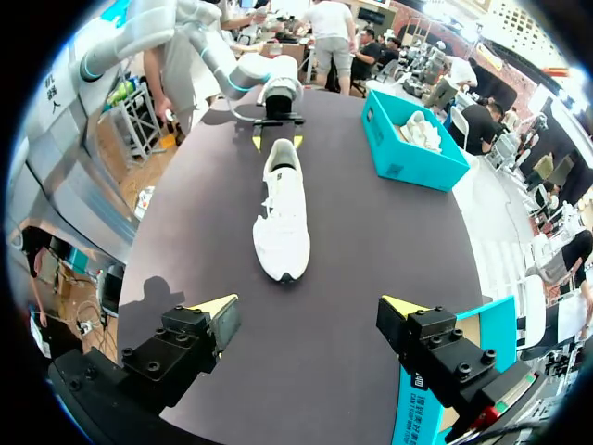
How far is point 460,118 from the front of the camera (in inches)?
48.72

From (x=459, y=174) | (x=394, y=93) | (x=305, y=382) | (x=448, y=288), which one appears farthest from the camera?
(x=394, y=93)

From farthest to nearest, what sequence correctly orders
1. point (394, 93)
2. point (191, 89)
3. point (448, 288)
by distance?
point (394, 93), point (191, 89), point (448, 288)

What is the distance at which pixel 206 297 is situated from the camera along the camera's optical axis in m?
0.325

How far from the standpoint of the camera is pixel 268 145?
54.3 cm

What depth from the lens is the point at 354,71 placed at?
2.145 meters

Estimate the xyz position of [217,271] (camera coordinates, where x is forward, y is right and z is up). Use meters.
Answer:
(0.353, -0.186, -0.086)

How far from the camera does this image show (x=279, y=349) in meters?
0.301

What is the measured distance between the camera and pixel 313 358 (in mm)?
301

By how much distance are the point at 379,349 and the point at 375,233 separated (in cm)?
26.2

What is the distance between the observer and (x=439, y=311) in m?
0.071

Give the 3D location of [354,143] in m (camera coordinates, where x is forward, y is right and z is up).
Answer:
(0.602, 0.149, 0.285)

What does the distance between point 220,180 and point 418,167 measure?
550 millimetres

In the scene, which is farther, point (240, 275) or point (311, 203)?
point (311, 203)

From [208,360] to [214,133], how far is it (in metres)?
0.681

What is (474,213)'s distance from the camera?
1.061m

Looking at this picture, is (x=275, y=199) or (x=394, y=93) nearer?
(x=275, y=199)

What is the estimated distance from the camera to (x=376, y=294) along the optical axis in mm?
374

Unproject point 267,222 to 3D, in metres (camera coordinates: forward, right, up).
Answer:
(0.342, -0.076, 0.009)

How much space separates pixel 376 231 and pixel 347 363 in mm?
302

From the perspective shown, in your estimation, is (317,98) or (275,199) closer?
(275,199)

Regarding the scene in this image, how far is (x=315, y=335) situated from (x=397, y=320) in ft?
0.934

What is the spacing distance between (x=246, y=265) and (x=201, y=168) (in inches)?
12.56
